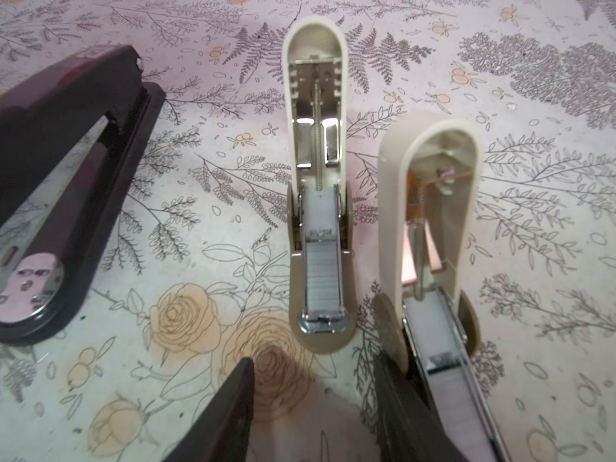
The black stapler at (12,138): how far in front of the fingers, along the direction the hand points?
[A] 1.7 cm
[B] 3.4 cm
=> B
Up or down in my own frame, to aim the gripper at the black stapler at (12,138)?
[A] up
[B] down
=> A
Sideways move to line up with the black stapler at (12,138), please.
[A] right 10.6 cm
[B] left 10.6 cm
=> B
